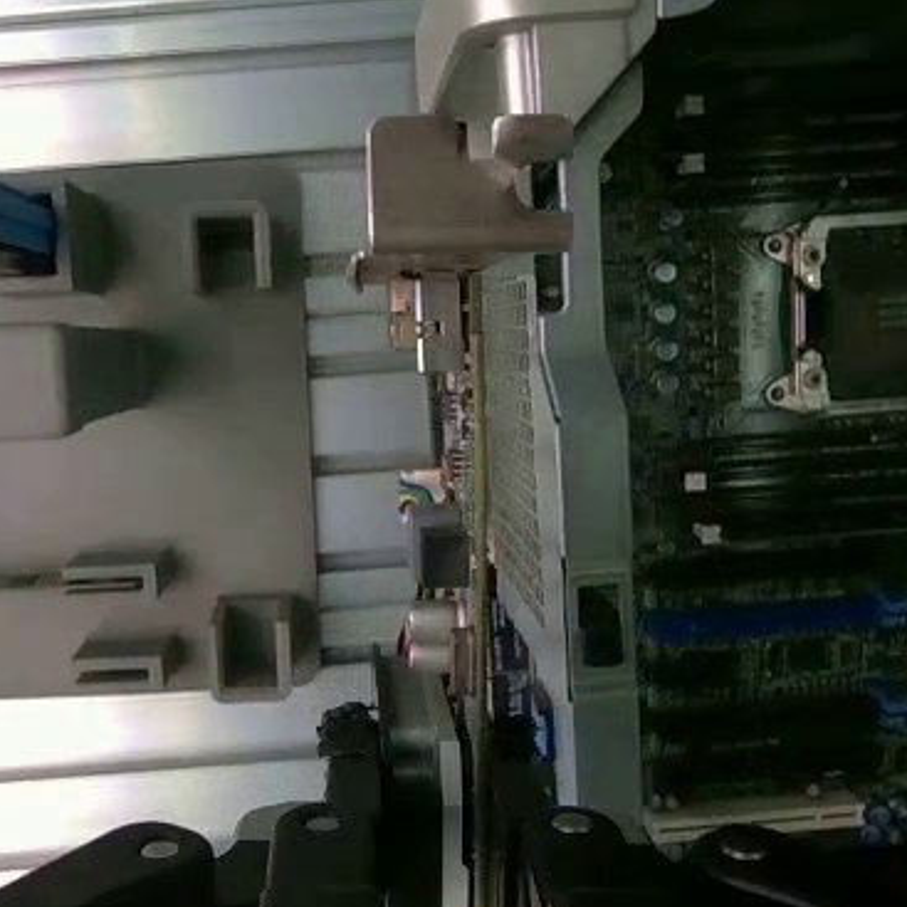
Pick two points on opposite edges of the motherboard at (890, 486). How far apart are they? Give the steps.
Real size ≈ 30.6 cm
Edges: (881, 65), (898, 838)
Size in pixels = √((898 - 881)² + (838 - 65)²) = 773 px
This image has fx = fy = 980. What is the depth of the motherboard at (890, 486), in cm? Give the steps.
Distance = focal length × real size / size in pixels = 980 × 30.6 / 773 = 38.8 cm
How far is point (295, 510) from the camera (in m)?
0.39
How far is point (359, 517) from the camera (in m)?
0.40
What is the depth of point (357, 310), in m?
0.39
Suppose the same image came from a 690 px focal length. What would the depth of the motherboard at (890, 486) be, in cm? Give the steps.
Distance = focal length × real size / size in pixels = 690 × 30.6 / 773 = 27.3 cm
